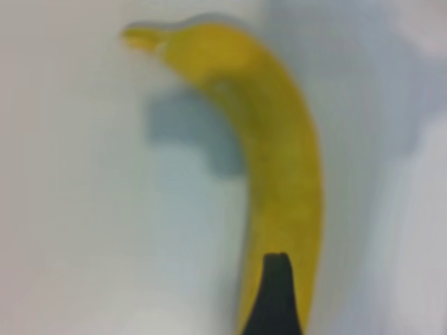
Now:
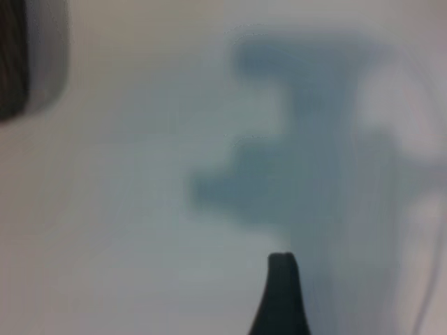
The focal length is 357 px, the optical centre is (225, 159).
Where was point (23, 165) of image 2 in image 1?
out of view
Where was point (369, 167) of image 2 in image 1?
out of view
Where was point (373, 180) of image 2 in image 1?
out of view
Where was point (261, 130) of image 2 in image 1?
out of view
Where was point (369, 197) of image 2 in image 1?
out of view
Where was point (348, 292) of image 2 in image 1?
out of view
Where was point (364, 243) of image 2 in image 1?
out of view
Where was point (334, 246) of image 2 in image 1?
out of view
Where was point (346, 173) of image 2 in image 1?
out of view
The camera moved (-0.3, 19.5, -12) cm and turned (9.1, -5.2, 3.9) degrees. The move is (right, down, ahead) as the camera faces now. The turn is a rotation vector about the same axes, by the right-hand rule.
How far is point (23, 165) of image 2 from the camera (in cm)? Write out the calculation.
Same point in image 1: out of view, so can't triangulate
Depth ≈ 33.2 cm
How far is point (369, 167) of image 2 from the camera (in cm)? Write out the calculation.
Same point in image 1: out of view, so can't triangulate
Depth ≈ 32.2 cm
